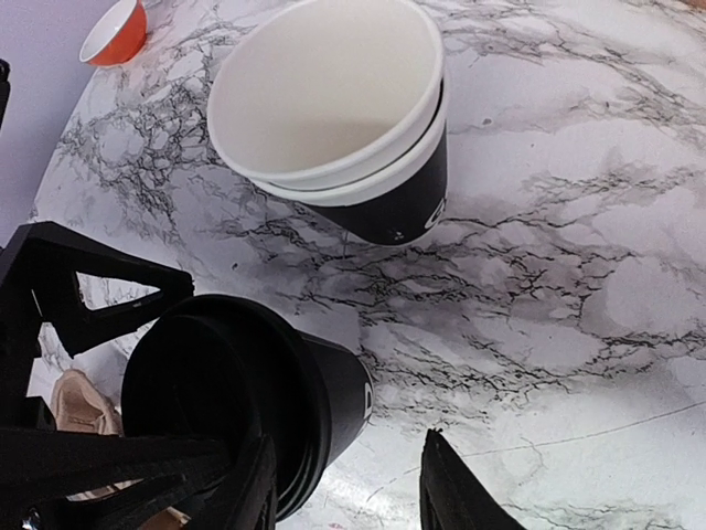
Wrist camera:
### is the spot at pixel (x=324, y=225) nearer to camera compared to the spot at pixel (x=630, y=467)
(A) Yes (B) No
B

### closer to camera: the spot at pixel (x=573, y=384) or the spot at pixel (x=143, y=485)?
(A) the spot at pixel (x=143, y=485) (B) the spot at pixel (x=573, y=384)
A

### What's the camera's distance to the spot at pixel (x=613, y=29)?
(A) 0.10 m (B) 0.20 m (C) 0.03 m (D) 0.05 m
B

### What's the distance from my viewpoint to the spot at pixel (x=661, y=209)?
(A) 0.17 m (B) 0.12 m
A

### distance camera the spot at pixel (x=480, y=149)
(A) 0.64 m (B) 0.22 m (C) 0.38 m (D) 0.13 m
B

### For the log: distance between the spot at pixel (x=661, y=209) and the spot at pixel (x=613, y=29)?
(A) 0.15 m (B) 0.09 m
A

